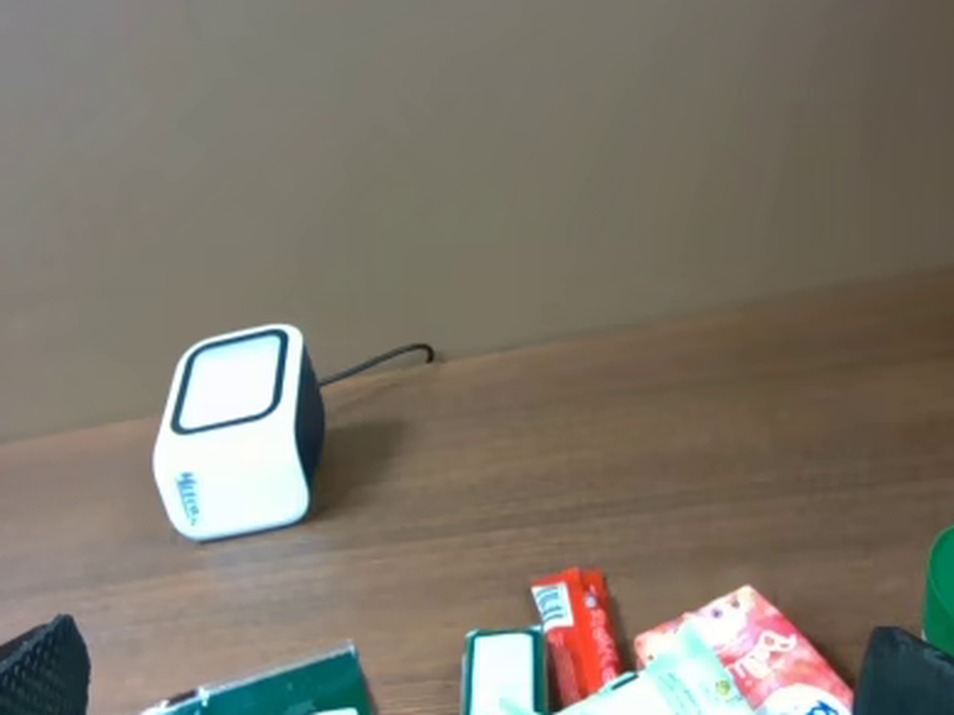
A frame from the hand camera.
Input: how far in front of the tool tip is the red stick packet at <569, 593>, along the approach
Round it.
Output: 21 centimeters
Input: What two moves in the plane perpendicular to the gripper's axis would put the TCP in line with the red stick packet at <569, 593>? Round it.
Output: 4 centimeters to the right; 17 centimeters down
